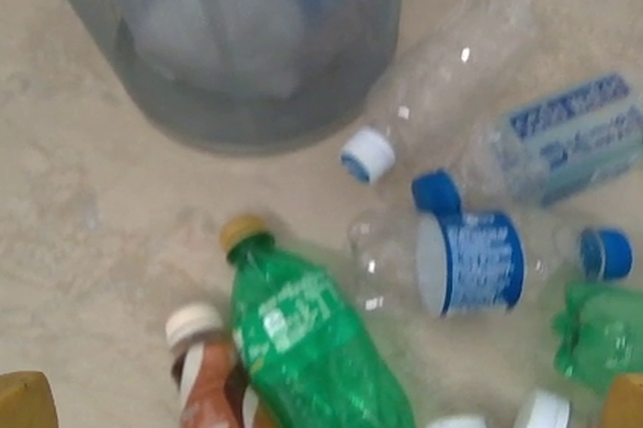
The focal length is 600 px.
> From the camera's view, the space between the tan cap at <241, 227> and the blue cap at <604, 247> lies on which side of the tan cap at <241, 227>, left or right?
Right
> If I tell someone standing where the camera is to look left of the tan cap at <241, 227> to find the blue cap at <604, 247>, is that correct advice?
No
